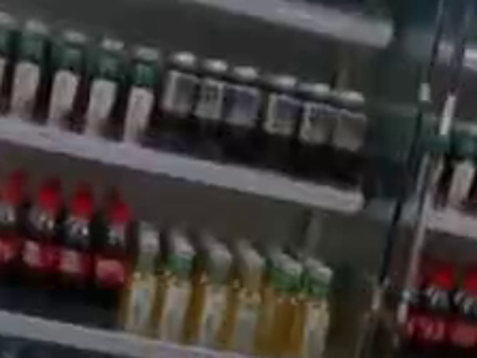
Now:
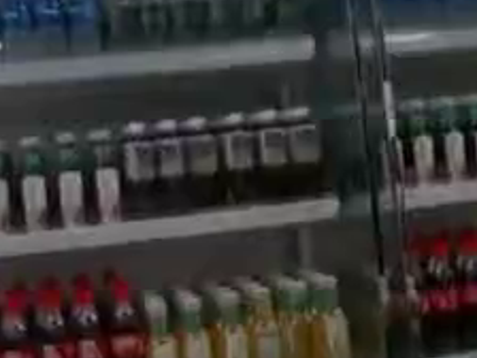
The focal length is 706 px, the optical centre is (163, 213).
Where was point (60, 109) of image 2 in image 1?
[116, 14]
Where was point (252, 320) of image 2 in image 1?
[238, 286]
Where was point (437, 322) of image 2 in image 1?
[415, 347]
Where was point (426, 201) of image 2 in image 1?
[446, 226]
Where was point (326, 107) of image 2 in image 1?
[382, 101]
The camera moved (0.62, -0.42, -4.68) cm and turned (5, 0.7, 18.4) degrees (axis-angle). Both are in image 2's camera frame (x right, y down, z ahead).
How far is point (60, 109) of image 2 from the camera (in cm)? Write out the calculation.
Same point in image 1: (116, 14)
Lens distortion: small
Without the rotation = (116, 14) rotated by (-5, -0.7, -18.4) degrees = (59, 104)
Shift in y = 104 - 109 = -5 px, too small to triangulate
Depth by eye: about 164.9 cm
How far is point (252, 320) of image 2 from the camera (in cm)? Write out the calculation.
Same point in image 1: (238, 286)
Lens distortion: small
Without the rotation = (238, 286) rotated by (-5, -0.7, -18.4) degrees = (259, 321)
Shift in x = 259 - 252 = 7 px, too small to triangulate
Depth by eye: about 144.2 cm
